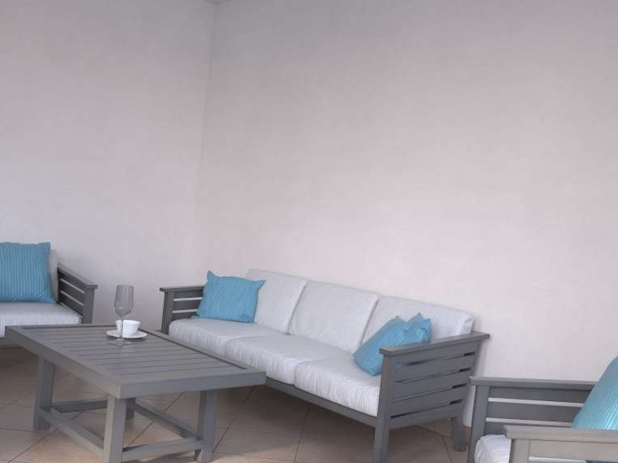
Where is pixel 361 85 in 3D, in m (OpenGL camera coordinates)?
(0.36, 0.97, -4.85)

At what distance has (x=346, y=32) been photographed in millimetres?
4999

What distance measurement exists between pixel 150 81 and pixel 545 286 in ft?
12.0

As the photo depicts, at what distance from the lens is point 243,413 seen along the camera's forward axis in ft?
13.8

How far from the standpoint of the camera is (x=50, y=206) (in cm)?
548

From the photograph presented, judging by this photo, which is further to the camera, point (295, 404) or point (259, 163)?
point (259, 163)

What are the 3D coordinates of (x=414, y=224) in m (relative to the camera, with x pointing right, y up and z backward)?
(0.65, 0.04, -4.42)

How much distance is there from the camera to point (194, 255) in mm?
6271

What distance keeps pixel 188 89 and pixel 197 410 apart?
300 cm

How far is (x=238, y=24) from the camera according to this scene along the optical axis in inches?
235

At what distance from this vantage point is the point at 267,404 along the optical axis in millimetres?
4463

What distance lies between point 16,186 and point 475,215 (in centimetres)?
330

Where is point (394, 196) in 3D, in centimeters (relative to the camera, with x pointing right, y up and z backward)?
(54, 22, -456)

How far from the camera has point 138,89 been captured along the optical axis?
231 inches

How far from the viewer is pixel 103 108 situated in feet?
18.7

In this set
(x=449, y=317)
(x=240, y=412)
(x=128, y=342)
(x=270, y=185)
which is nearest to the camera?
(x=128, y=342)

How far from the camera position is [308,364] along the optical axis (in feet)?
12.8

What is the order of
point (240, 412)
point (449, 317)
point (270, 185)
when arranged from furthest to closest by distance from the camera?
point (270, 185) > point (240, 412) > point (449, 317)

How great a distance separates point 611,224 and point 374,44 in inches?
81.1

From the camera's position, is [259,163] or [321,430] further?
[259,163]

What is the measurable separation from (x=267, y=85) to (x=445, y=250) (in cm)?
219

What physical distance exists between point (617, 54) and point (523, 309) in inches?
54.2
